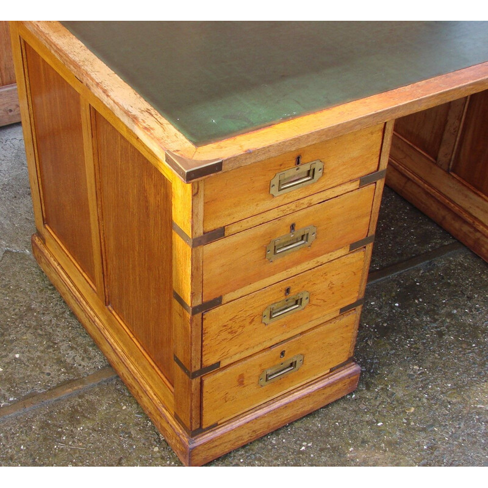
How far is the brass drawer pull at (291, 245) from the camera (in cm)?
172.0
